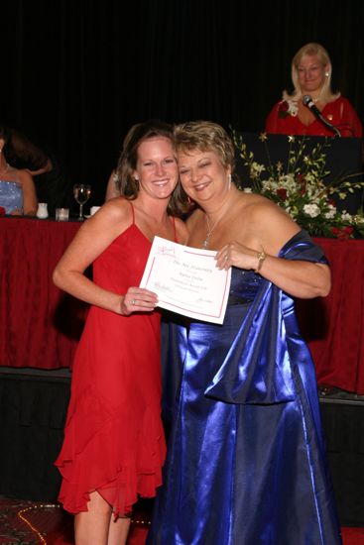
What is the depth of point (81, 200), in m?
4.738
